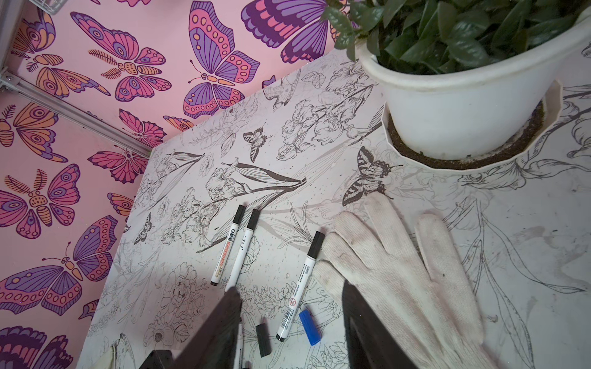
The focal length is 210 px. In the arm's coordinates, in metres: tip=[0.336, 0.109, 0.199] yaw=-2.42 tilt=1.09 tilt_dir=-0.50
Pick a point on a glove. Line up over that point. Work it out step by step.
Glove: pixel (400, 271)
Where the gripper would land: (381, 306)
Gap right in the picture: about 0.026 m
Gap up in the picture: about 0.031 m
Picture right, in the arm's axes = (cos(yaw), sin(yaw)) = (cos(-2.42), sin(-2.42)) = (-0.751, -0.661)
Picture up, in the arm's axes = (-sin(yaw), cos(yaw)) = (0.661, -0.751)
Move = gap right * picture right + gap up * picture up = 0.026 * (-0.751, -0.661) + 0.031 * (0.661, -0.751) = (0.001, -0.040) m
Target = tip + move = (0.336, 0.109) + (0.001, -0.040) = (0.337, 0.069) m
Distance to move = sqrt(0.001^2 + (-0.040)^2) = 0.040 m
Already lined up (within 0.02 m)? 0.040 >= 0.02, so no
